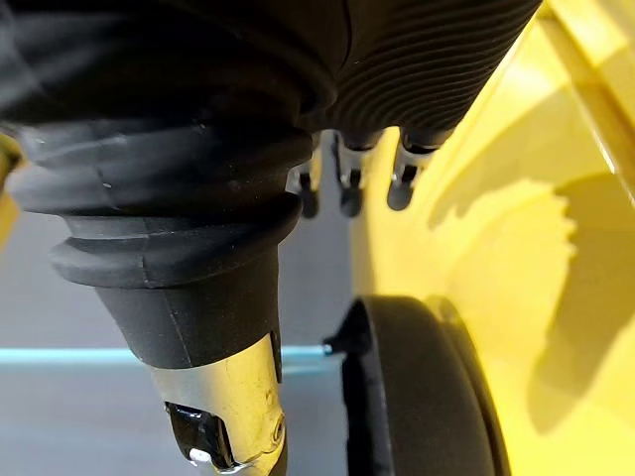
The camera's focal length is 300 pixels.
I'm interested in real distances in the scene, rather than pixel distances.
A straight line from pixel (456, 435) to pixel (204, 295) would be 154 millimeters long.
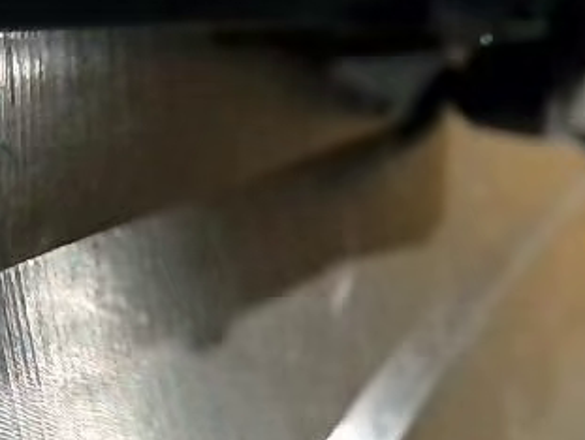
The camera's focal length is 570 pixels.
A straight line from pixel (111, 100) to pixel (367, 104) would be 42 millimeters long.
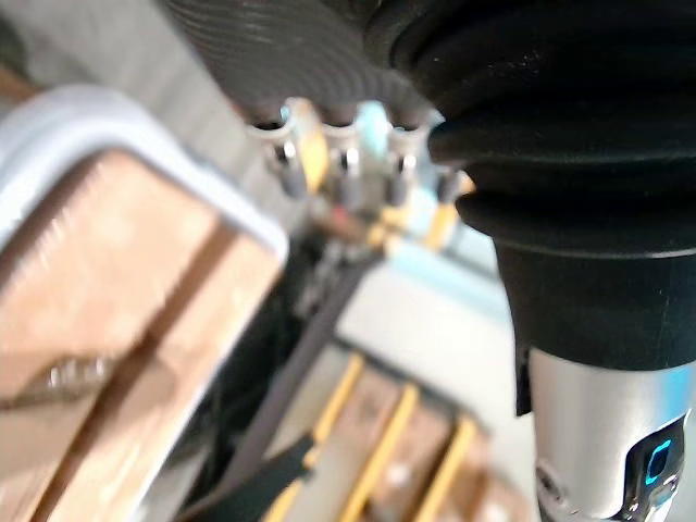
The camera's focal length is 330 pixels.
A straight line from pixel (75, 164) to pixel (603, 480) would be 311 millimeters long.
